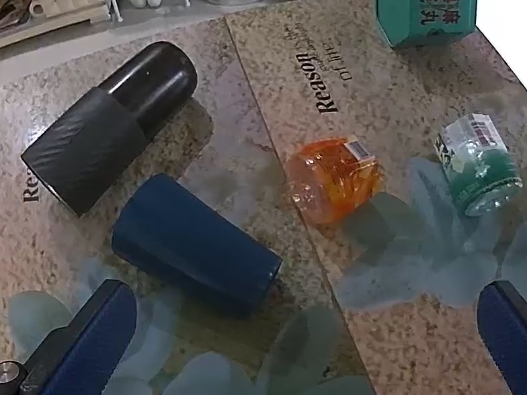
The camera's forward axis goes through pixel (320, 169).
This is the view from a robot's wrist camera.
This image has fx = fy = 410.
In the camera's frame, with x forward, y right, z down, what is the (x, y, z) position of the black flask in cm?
(31.5, -16.5, -3.0)
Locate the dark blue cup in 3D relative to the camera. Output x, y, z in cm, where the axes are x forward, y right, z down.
(27.3, -8.1, 5.4)
